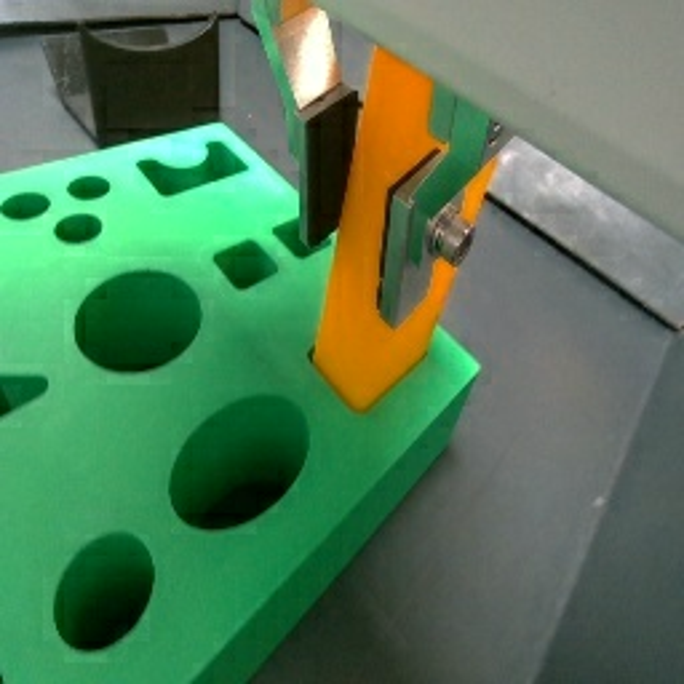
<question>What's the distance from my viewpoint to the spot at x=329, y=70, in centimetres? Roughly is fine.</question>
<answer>It's 13 cm away.</answer>
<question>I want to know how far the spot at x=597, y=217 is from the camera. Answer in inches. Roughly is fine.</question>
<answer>About 15 in.</answer>
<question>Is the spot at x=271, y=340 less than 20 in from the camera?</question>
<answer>Yes.</answer>
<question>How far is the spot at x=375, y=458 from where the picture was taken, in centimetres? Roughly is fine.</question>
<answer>The camera is 17 cm from the spot at x=375, y=458.</answer>
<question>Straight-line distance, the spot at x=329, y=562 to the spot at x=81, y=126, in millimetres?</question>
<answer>Estimated: 375 mm.</answer>
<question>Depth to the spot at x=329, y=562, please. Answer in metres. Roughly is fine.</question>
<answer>Approximately 0.16 m.</answer>
